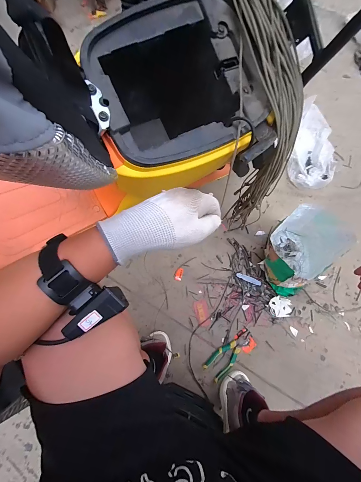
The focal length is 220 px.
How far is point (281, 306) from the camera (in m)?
0.82
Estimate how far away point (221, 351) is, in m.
0.75
